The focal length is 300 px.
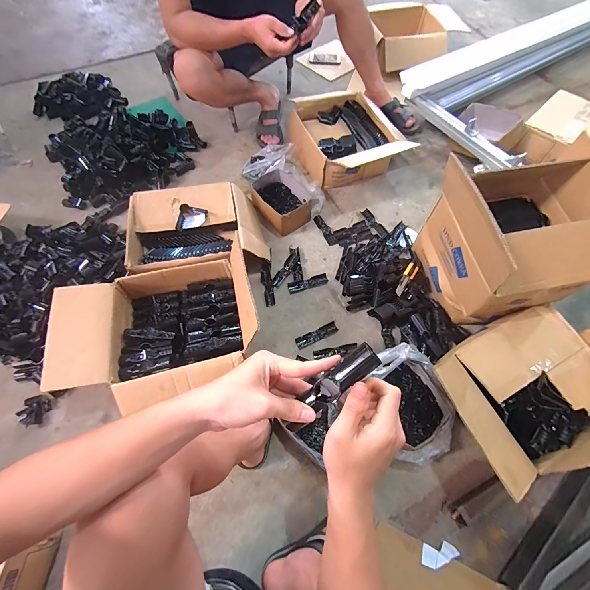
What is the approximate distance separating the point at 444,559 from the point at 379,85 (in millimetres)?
1534

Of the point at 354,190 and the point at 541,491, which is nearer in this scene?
the point at 541,491

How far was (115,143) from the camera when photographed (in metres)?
1.080

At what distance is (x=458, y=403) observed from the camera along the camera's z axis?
60.8cm

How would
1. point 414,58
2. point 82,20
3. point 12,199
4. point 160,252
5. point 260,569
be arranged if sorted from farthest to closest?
point 82,20, point 414,58, point 12,199, point 160,252, point 260,569

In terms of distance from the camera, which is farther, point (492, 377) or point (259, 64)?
point (259, 64)

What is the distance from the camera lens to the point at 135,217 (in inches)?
36.77

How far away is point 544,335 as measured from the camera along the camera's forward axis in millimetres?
760

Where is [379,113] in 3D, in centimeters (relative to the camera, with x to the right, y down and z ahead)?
(33.0, -71.3, 120.9)

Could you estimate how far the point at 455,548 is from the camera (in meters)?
0.661

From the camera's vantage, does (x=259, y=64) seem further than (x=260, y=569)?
Yes

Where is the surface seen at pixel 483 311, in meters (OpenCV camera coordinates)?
(0.469, 0.043, 0.756)

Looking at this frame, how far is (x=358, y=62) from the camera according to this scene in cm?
116.7

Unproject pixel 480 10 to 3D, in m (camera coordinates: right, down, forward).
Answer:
(1.068, -1.637, 1.792)

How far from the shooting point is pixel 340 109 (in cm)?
122.5

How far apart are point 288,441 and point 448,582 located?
44.4cm

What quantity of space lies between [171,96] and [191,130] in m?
0.478

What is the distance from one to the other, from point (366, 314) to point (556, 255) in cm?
45.7

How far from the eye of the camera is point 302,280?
0.968m

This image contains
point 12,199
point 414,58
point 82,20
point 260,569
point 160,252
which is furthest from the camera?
point 82,20

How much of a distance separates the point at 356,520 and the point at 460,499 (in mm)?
537

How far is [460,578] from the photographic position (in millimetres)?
643

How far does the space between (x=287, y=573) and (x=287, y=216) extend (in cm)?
89.4
